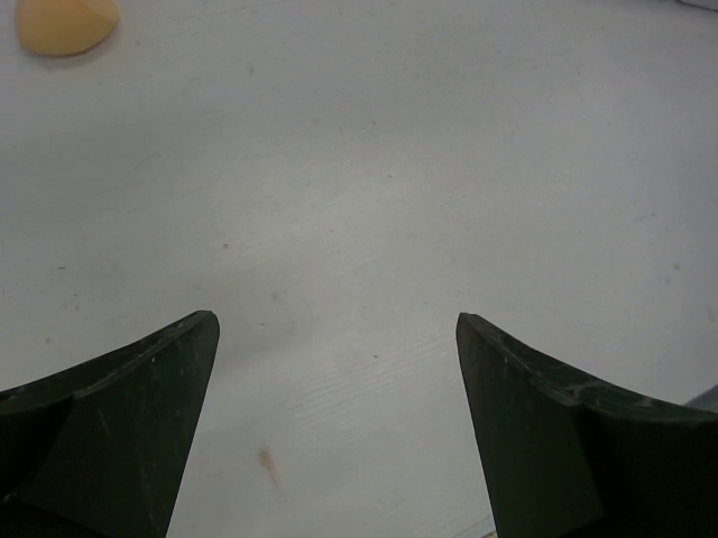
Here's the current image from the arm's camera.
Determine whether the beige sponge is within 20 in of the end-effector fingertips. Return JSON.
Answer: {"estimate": true}
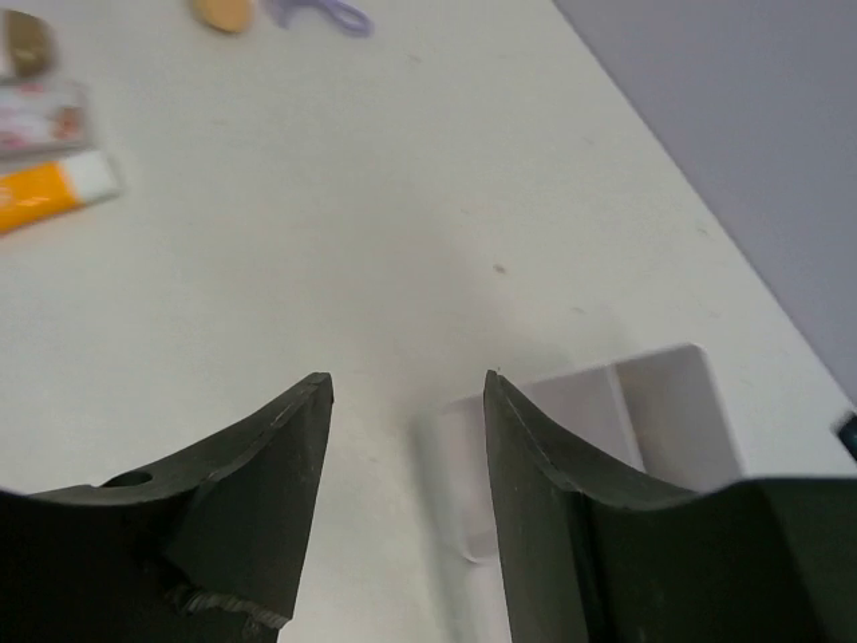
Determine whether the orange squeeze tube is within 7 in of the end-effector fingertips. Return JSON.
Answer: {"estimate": false}
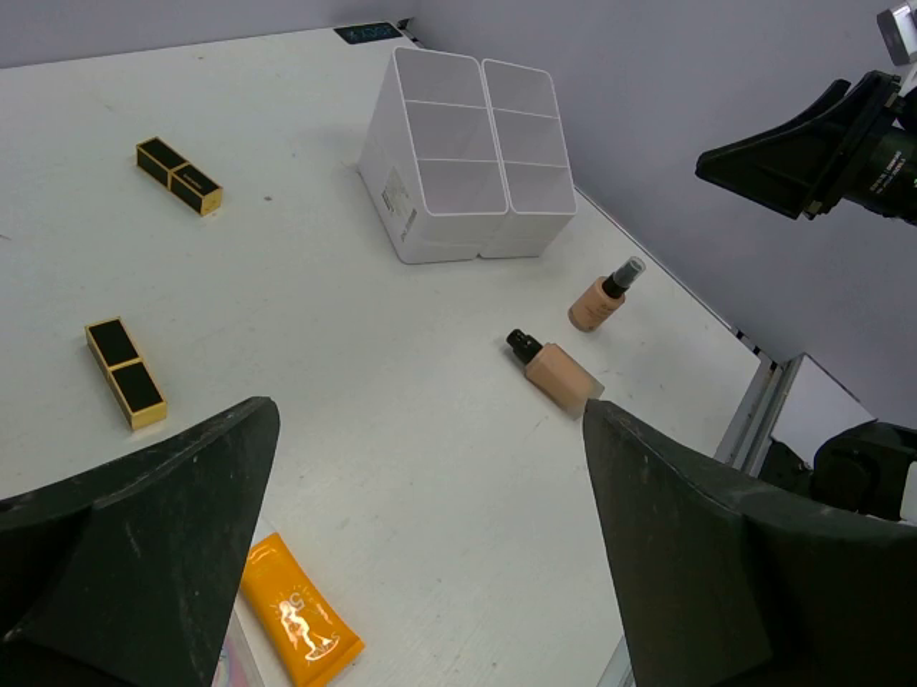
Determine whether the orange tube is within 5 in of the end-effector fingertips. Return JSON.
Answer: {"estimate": false}
